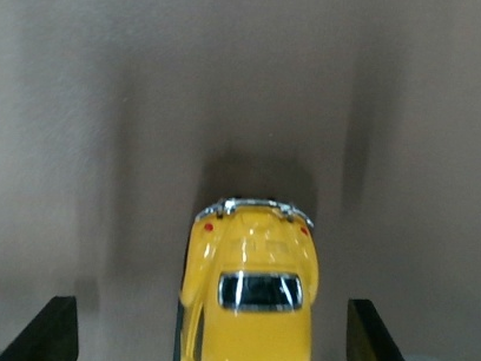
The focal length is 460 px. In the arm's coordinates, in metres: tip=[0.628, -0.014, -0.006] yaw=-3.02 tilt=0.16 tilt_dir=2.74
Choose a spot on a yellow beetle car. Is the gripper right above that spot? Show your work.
Yellow beetle car: pixel (251, 319)
Going straight down, the gripper lands at: (214, 307)
Offset right in the picture ≈ 0.007 m
Offset up in the picture ≈ 0.018 m (measured in the arm's xy plane; from this camera angle, the point appears below the landing spot)
Picture right, in the arm's axes = (cos(yaw), sin(yaw)) = (cos(-3.02), sin(-3.02)) = (-0.993, -0.121)
Picture up, in the arm's axes = (-sin(yaw), cos(yaw)) = (0.121, -0.993)
Move = offset right × picture right + offset up × picture up = 0.007 × (-0.993, -0.121) + 0.018 × (0.121, -0.993) = (-0.005, -0.019) m
Goal = tip + move = (0.628, -0.014) + (-0.005, -0.019) = (0.623, -0.033) m
Distance to move = √((-0.005)² + (-0.019)²) = 0.01965 m
Lined up (within 0.02 m)? 0.01965 < 0.02, so yes
